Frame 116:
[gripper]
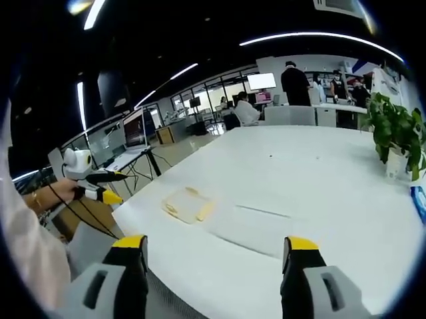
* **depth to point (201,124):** 4535 millimetres.
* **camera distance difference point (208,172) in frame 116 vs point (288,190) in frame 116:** 228 millimetres.
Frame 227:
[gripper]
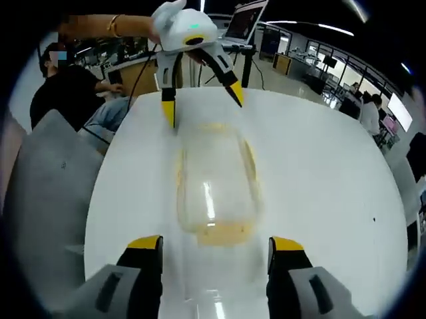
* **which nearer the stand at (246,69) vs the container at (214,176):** The container.
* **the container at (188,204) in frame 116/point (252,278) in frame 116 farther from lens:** The container at (188,204) in frame 116.
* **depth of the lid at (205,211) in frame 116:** 385 millimetres.
